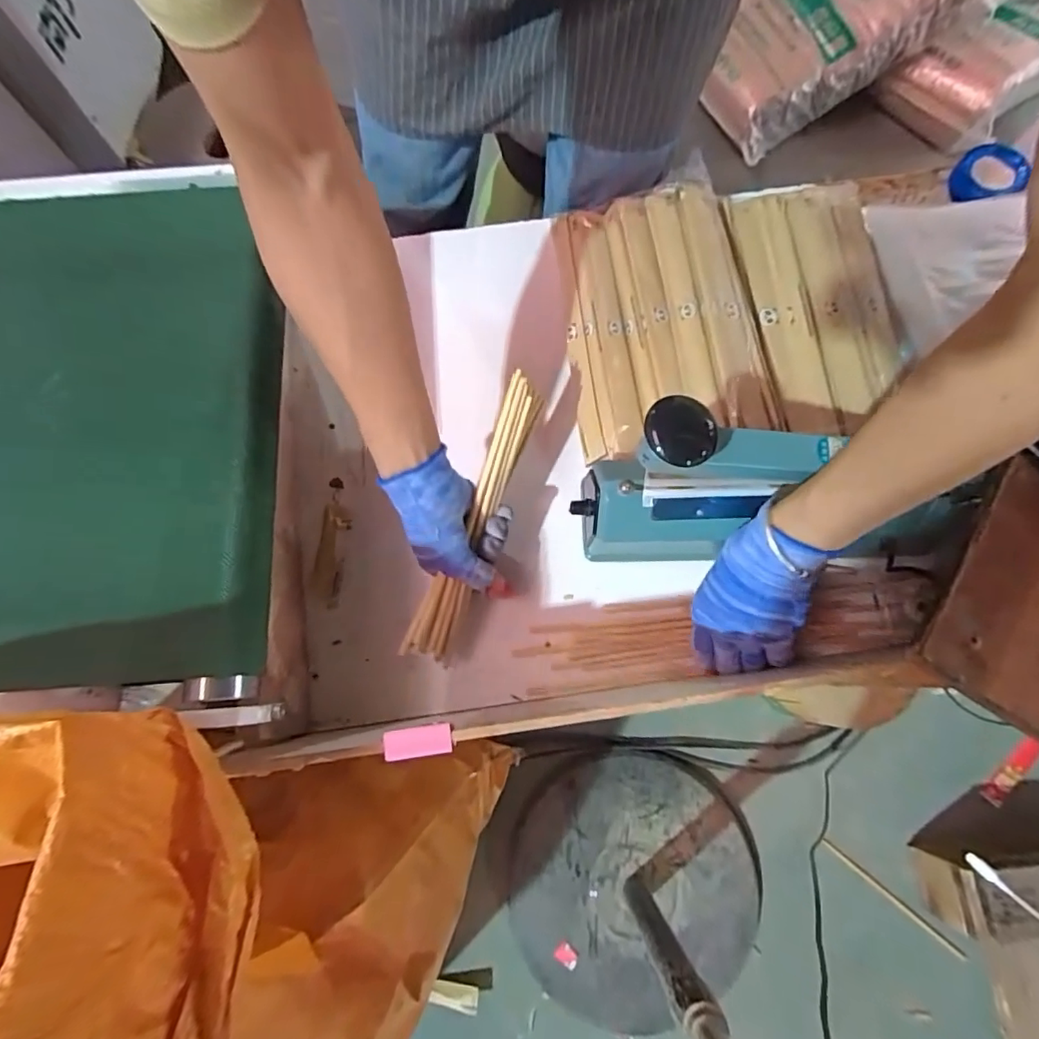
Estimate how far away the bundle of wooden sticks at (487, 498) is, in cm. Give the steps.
Edge pixels: (531, 387), (421, 655)
True size ~ 24.2 cm
Size in the image = sqrt((531 - 421)**2 + (655 - 387)**2) = 290 px
Focal length ~ 550 px
Depth = focal length * true size / size in the image = 550 * 24.2 / 290 = 45.9 cm
